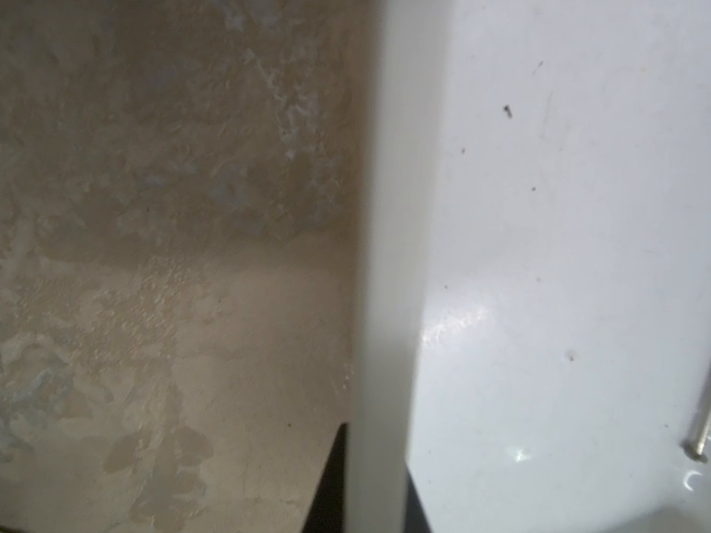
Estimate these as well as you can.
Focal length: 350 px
Prompt: Where along the depth axis is the spot at pixel (8,46), counting from the camera?
[1] 6 centimeters
[2] 40 centimeters
[3] 21 centimeters
[4] 11 centimeters
Response: [4]

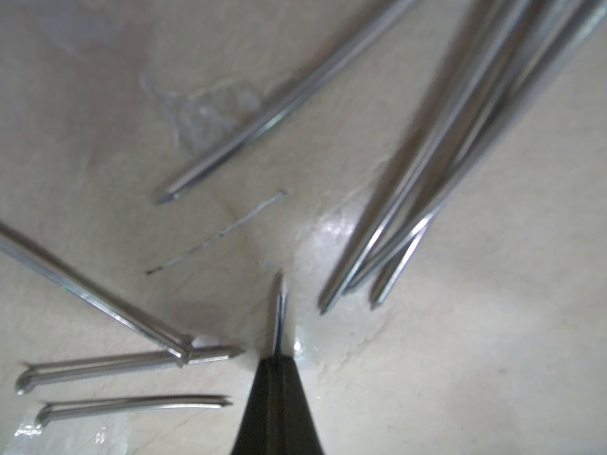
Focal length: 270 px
Prompt: Where along the depth axis is the spot at pixel (523,397), counting from the camera?
[1] 3 centimeters
[2] 13 centimeters
[3] 7 centimeters
Response: [2]

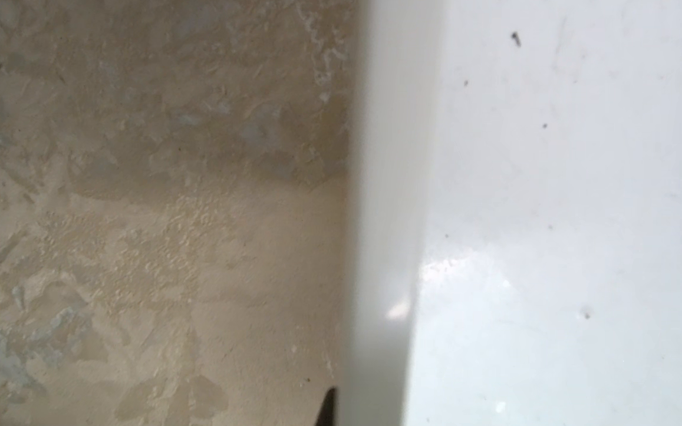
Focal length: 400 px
Prompt: Where along the depth axis is the spot at pixel (521,265), counting from the camera?
[1] 8 centimeters
[2] 6 centimeters
[3] 12 centimeters
[4] 4 centimeters
Response: [3]

